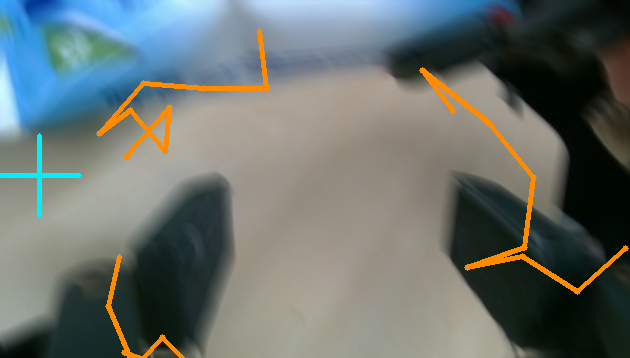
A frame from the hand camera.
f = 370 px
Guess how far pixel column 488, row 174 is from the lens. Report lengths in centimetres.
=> Approximately 34.1 cm.
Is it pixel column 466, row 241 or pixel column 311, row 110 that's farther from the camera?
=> Probably pixel column 311, row 110.
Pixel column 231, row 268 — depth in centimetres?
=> Somewhere near 18.7 cm.
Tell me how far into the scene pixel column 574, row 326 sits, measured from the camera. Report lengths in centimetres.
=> About 6.8 cm from the camera.
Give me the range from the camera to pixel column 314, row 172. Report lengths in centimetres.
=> The depth is 24.6 cm.
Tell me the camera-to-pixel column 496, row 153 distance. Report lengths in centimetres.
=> Close to 36.7 cm.
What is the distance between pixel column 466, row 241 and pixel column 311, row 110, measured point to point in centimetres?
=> About 19.6 cm apart.
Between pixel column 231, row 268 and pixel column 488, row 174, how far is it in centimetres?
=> Around 25.9 cm.
